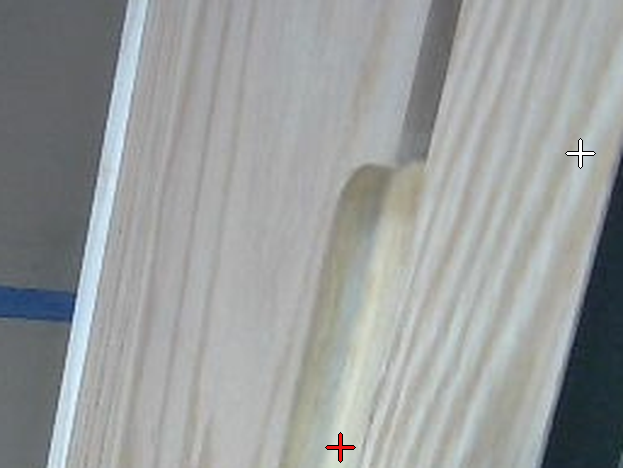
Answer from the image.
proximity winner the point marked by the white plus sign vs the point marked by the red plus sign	The point marked by the white plus sign
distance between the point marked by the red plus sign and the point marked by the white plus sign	7.7cm
